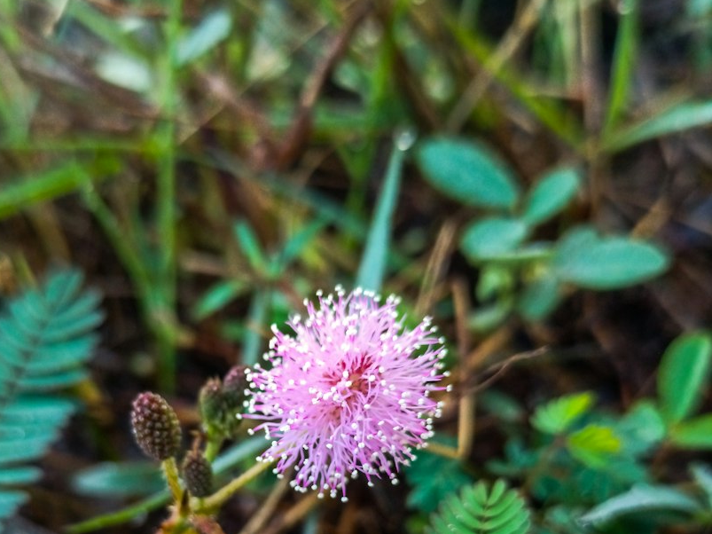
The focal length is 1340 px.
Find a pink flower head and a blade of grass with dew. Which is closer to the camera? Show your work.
Pink flower head: at (346, 391), depth ≈ 13.3 cm
Blade of grass with dew: at (384, 218), depth ≈ 16.8 cm
Depths: 13.3 < 16.8
Closer: pink flower head
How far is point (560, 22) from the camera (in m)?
0.20
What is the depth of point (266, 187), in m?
0.19
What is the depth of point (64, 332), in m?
0.17
